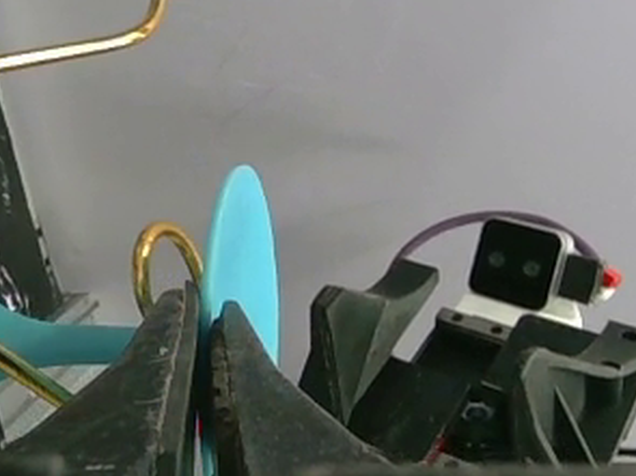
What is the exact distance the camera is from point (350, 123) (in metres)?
0.686

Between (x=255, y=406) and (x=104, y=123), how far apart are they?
677mm

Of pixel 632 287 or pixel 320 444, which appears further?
pixel 632 287

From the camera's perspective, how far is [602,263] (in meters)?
0.436

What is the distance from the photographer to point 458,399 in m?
0.383

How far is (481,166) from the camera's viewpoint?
0.677 metres

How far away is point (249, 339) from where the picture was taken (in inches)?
4.61

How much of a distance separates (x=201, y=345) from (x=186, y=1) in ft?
1.976

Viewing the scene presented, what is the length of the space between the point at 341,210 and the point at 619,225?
0.701 feet

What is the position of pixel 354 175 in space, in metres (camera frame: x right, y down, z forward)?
(0.028, -0.052, 0.702)

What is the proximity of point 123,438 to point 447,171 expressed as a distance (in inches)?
24.33

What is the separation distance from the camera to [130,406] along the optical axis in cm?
9.0

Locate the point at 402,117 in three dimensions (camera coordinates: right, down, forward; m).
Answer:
(0.064, -0.095, 0.674)

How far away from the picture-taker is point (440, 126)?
26.42 inches

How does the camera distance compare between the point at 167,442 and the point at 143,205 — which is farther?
the point at 143,205

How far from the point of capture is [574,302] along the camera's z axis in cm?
43.7

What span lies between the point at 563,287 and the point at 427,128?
265 mm

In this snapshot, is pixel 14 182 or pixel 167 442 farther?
pixel 14 182

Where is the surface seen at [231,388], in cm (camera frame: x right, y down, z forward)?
(-1.0, 1.7, 9.8)

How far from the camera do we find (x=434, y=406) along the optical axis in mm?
381

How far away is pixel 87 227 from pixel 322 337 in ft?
1.608

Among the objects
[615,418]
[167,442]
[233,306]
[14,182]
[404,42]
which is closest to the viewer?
[167,442]

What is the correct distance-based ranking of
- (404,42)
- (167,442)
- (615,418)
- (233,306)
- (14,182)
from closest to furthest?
(167,442), (233,306), (615,418), (404,42), (14,182)
